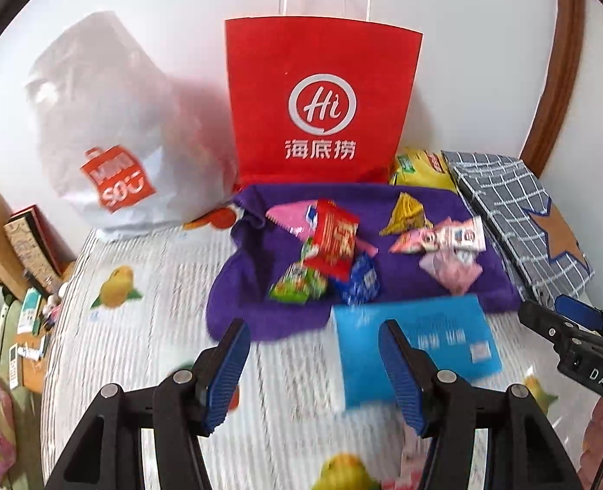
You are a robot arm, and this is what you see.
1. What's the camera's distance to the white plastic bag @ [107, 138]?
It's roughly 22.1 centimetres from the lens.
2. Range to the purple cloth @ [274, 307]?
I'd say 24.7 centimetres.
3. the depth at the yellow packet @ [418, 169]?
The depth is 40.5 centimetres.
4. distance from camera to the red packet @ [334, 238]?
Around 24.5 centimetres.
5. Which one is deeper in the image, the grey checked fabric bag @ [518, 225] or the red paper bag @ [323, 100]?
The grey checked fabric bag.
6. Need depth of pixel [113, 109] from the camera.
I'd say 19.7 centimetres.
